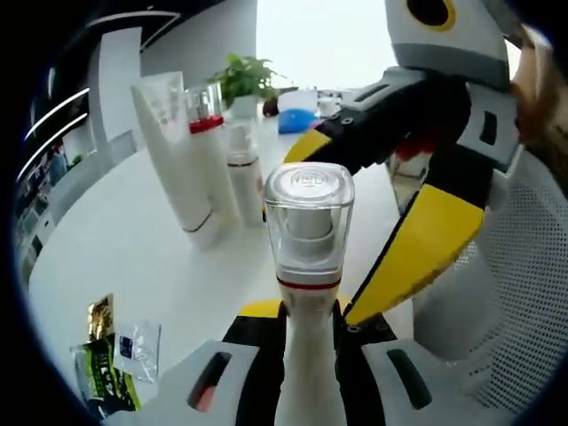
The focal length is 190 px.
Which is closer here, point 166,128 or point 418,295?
point 166,128

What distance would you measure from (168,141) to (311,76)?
2.23 metres

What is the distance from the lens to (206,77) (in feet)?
5.70

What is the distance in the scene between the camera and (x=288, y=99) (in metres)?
0.51

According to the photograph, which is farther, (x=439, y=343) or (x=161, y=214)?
(x=161, y=214)

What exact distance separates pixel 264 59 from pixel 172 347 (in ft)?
3.82

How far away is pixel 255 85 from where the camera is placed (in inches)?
27.03

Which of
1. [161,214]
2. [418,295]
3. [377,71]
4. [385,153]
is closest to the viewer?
[385,153]

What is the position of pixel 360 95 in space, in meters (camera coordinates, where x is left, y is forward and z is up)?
(-0.032, 0.085, 0.068)

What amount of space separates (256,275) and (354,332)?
12.2 centimetres

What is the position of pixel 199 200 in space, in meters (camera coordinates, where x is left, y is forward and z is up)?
(0.101, 0.164, 0.018)

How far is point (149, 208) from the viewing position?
261mm

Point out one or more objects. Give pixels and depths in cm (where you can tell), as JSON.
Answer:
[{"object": "potted plant", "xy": [244, 75], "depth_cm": 65.3}, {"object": "red-collared bottle", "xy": [206, 133], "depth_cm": 15.0}, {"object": "smaller white bottle", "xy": [242, 173], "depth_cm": 16.8}, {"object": "white mesh chair", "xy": [524, 293]}, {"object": "clear square cap", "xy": [308, 213]}, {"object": "tall white tube", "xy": [173, 151], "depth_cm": 12.1}]

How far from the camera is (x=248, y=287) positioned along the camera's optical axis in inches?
6.27

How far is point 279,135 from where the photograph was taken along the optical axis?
1.728 ft

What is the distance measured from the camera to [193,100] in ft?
0.43

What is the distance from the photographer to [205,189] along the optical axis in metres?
0.17

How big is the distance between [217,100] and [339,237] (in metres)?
0.19
